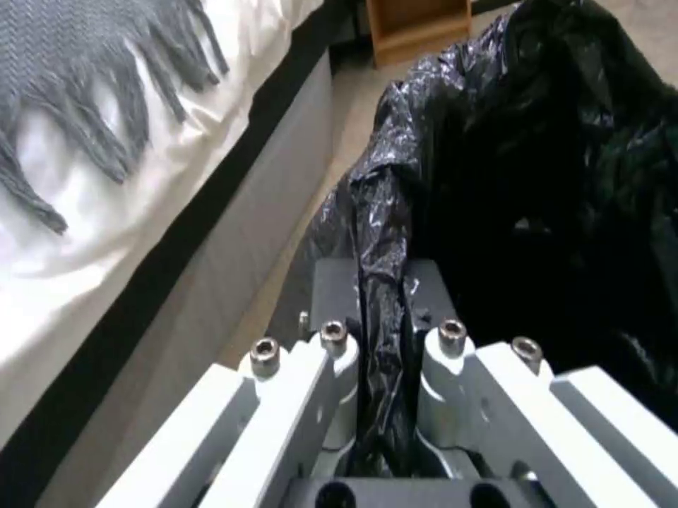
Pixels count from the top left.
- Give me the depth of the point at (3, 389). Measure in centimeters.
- approximately 26.7 cm
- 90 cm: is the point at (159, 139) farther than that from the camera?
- no
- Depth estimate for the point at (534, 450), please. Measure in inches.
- approximately 2.7 in
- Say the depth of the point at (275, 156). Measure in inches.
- approximately 30.6 in
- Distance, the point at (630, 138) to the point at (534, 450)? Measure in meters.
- approximately 0.134 m
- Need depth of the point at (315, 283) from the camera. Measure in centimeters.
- approximately 11.7 cm
